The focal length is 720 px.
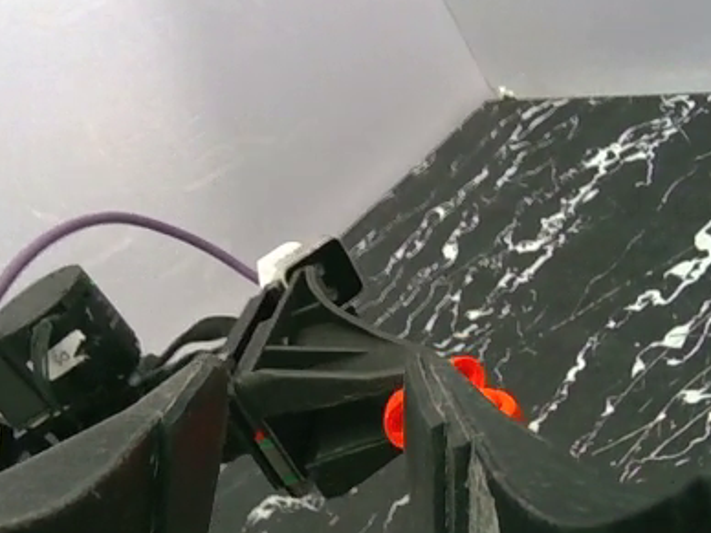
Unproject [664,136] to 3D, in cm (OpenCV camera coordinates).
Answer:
(25.8, -10.9, 60.3)

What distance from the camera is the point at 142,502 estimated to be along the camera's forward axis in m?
0.09

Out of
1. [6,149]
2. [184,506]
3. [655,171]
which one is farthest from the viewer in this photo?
[6,149]

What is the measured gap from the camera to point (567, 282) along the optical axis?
0.53m

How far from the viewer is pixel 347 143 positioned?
31.84 inches

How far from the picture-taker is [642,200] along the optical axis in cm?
55.3

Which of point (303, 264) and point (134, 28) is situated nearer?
point (303, 264)

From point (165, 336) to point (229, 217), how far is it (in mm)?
139

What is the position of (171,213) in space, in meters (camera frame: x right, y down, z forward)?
(-0.184, -0.053, 0.723)

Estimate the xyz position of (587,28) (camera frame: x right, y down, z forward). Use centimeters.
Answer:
(22.9, -23.5, 71.6)

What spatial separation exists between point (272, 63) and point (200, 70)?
0.254 feet

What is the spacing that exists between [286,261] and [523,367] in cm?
18.2

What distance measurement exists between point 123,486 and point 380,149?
2.520 feet

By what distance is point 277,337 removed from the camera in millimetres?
328

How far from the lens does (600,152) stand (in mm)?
638

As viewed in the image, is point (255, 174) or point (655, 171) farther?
point (255, 174)

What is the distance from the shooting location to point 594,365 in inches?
17.68

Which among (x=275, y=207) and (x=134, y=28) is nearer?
(x=134, y=28)

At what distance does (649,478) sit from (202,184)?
1.688ft

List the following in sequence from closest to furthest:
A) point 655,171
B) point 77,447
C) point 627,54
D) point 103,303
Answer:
1. point 77,447
2. point 103,303
3. point 655,171
4. point 627,54

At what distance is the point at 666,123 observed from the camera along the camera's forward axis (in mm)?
617

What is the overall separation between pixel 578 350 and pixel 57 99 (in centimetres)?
50.0

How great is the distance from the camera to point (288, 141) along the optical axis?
2.535 feet
